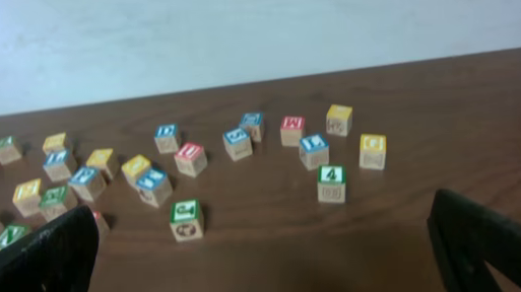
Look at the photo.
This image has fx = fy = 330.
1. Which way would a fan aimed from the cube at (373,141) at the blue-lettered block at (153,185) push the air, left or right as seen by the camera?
left
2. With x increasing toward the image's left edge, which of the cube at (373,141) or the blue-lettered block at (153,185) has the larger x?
the blue-lettered block
